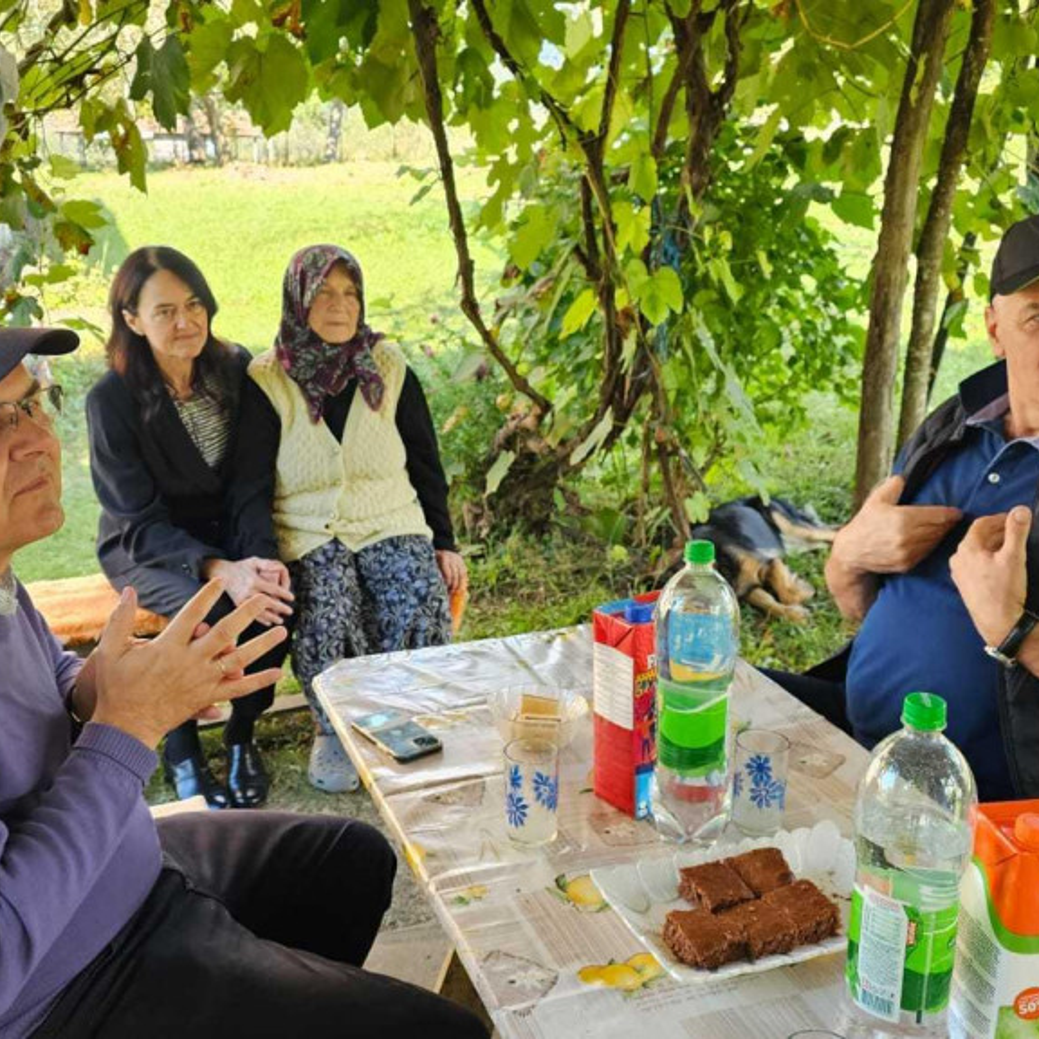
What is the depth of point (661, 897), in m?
1.267
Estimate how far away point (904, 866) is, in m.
1.091
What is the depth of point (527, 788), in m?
1.472
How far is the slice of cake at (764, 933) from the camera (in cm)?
120.9
